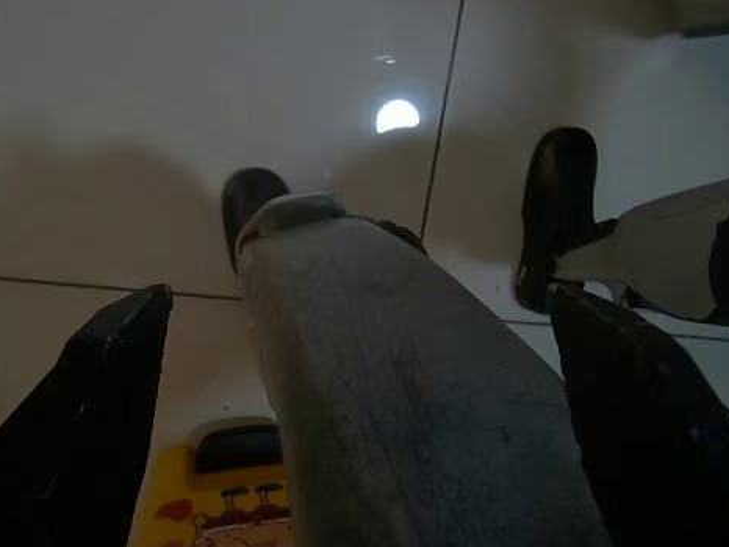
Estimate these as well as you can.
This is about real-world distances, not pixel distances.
what is distance between pixel column 460, row 205 and pixel column 127, row 138 0.316 m.
Estimate how far from the lens pixel column 426, row 536 is. 0.097 m.
I'd like to know which is nearer the camera: pixel column 352, row 383 or pixel column 437, row 139. Pixel column 352, row 383.
Estimate the depth separation of pixel column 506, row 272 relative to pixel column 127, row 138. 0.116 m.
Now determine: pixel column 681, row 425 or pixel column 460, row 205, which is farther from the camera? Pixel column 460, row 205.
